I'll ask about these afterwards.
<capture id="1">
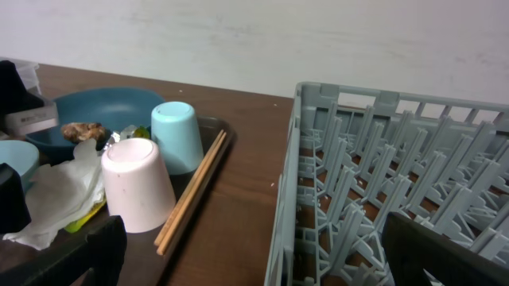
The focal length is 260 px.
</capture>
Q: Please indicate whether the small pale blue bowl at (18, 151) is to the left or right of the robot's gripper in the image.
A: left
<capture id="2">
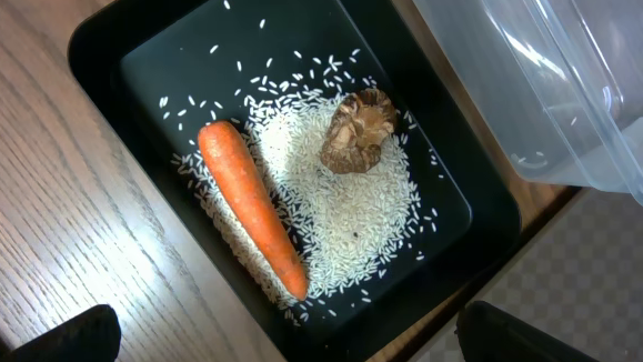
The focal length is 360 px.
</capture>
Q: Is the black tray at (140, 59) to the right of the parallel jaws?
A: No
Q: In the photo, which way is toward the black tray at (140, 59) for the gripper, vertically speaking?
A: up
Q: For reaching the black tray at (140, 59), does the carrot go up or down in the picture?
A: up
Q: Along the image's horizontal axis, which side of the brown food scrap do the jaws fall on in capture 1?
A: right
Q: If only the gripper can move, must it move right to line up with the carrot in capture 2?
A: No
